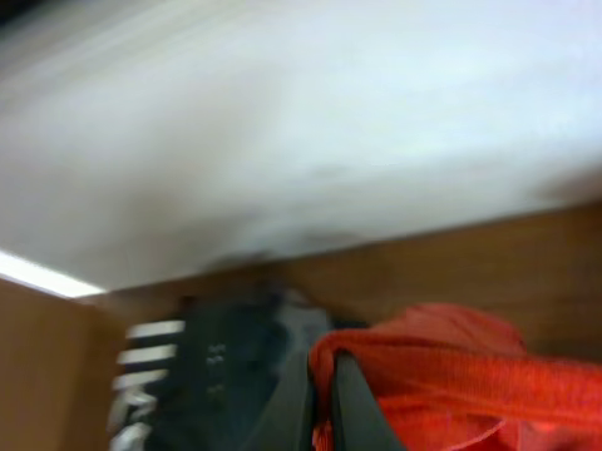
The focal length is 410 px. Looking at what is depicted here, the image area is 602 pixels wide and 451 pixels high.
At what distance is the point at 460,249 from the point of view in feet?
1.604

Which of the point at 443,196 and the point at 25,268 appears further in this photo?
the point at 25,268

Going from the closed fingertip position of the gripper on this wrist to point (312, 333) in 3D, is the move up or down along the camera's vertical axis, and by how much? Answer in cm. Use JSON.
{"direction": "down", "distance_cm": 8.6}

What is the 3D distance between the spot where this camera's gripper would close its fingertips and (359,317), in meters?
0.431

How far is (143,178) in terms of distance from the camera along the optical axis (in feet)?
1.433

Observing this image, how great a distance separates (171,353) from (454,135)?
0.375 meters

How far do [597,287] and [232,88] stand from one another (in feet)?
1.349

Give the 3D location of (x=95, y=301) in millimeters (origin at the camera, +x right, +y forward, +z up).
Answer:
(-362, 742, -135)

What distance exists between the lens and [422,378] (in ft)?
0.338

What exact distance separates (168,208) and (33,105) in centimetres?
17.3

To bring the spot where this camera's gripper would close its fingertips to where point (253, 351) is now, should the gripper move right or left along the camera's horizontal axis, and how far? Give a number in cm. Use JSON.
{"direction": "left", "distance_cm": 5.1}

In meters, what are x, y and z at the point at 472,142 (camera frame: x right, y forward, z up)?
(0.158, 0.367, 0.077)

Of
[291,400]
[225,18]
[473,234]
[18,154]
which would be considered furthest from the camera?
[473,234]

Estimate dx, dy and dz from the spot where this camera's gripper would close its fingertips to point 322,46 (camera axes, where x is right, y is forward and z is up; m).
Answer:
(0.010, 0.192, 0.160)

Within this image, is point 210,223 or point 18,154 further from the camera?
point 210,223

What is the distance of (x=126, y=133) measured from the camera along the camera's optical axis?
37.6 cm

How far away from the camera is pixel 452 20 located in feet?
0.863

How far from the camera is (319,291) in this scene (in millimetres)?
554

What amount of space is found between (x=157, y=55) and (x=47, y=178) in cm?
22.7

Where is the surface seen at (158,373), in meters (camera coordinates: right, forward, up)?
(-0.155, 0.455, -0.163)

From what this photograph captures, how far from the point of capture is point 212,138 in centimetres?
37.8

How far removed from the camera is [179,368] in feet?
1.437

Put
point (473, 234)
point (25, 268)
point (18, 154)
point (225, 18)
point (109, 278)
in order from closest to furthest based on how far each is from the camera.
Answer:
point (225, 18) < point (18, 154) < point (473, 234) < point (25, 268) < point (109, 278)

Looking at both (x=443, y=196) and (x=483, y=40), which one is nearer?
(x=483, y=40)

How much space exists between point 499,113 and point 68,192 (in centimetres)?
44.9

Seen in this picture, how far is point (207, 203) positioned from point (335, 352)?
409 mm

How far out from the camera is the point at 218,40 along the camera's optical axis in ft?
0.943
